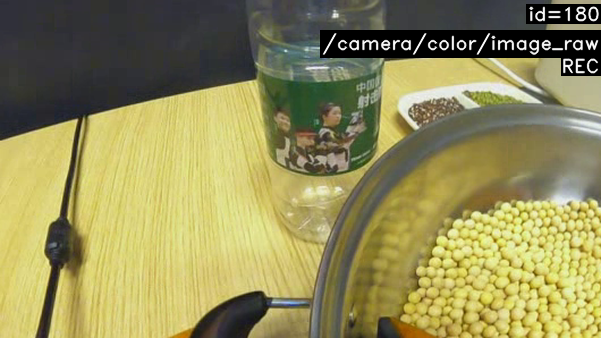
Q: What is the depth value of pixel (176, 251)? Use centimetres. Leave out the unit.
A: 22
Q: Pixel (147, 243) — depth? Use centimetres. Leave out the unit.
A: 22
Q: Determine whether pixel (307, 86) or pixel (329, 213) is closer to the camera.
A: pixel (307, 86)
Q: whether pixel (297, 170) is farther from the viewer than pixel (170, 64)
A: no
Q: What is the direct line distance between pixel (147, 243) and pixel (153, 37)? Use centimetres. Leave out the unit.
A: 28
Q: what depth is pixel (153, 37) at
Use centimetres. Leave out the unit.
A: 37
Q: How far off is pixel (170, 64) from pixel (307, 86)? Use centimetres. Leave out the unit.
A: 32
